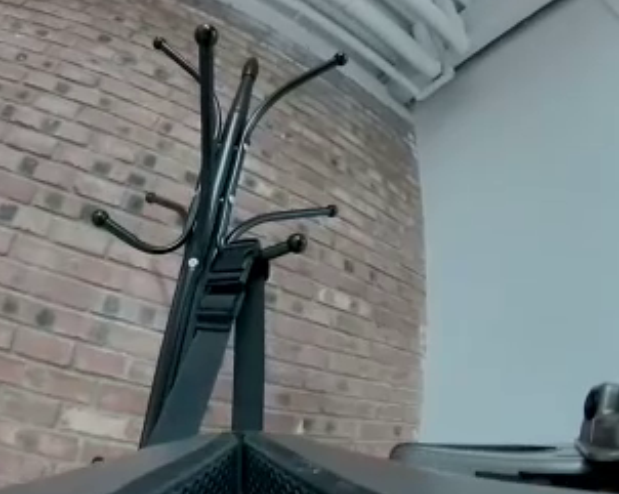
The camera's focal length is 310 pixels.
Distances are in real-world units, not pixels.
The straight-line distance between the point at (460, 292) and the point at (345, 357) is 54.7 centimetres.
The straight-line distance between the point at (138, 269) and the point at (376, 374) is 74.7 centimetres.
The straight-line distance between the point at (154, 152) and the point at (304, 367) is 66.4 centimetres.
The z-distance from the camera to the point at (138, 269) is 57.8 centimetres.
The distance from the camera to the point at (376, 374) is 91.8 centimetres.
